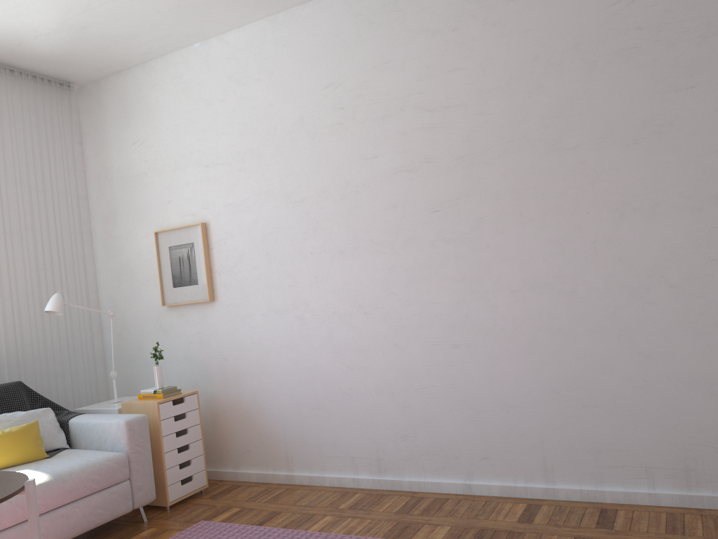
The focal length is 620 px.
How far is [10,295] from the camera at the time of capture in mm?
3975

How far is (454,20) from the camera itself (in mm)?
3307

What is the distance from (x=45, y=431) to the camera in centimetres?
345

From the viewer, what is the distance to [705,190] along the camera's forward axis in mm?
2799

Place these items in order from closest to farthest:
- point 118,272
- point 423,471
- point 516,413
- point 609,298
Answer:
1. point 609,298
2. point 516,413
3. point 423,471
4. point 118,272

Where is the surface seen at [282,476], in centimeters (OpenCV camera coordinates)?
(-48, 124, 392)

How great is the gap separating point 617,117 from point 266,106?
6.75ft

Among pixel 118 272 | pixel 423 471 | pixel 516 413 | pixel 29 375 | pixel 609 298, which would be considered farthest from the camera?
pixel 118 272

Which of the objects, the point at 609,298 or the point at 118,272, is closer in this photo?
the point at 609,298

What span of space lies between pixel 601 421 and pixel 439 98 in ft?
6.11

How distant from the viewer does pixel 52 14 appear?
3529 millimetres

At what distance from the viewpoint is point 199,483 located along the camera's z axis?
3863mm

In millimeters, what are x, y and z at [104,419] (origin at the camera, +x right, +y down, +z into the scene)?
(-1432, 780, 3492)

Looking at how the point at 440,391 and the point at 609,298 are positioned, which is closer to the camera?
the point at 609,298

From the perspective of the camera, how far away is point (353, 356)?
3.67m

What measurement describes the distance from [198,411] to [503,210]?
223 cm

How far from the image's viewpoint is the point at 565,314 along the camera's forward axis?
3102mm

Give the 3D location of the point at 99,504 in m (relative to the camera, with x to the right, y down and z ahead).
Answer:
(-1.33, 1.14, 3.17)

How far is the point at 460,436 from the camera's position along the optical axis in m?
3.38

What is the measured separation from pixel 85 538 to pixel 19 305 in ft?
5.21

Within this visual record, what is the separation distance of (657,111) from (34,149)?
12.6ft

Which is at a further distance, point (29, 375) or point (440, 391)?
point (29, 375)

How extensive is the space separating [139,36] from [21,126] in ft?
3.41
